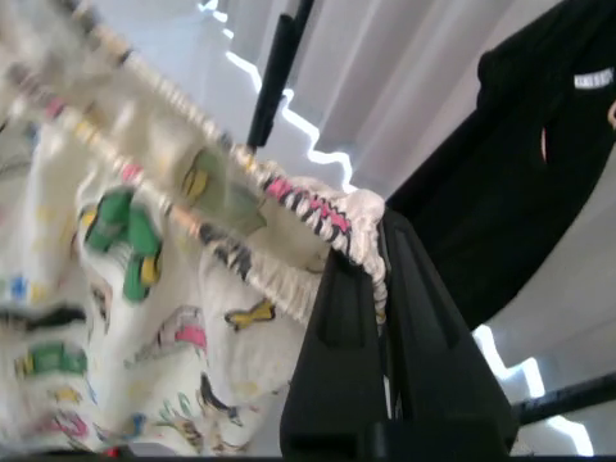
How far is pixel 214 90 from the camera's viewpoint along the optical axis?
152.7 centimetres

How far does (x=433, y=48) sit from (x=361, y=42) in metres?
0.23

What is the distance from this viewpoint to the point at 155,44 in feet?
5.18

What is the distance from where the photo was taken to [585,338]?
864 millimetres

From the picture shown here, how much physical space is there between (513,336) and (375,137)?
0.68 meters

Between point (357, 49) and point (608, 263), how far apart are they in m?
0.81

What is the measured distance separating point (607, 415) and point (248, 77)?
159.4 cm

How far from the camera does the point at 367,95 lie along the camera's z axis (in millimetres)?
1203

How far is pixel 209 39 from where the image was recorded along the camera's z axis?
1.64 metres

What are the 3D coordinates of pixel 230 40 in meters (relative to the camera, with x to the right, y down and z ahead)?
(-0.297, -0.731, 1.604)

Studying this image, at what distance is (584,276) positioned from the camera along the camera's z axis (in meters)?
0.82

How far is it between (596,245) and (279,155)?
39.04 inches

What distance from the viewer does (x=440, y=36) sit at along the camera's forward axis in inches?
36.90

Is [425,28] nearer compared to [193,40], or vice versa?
[425,28]

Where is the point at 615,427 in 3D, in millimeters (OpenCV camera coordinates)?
(846, 544, 1075)

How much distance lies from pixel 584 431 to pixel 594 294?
618 millimetres

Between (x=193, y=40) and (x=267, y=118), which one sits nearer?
(x=267, y=118)

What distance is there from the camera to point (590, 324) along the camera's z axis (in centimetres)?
84.6

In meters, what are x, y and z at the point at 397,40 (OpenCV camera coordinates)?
(0.226, -0.486, 1.039)

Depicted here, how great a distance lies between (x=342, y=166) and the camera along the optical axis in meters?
1.41
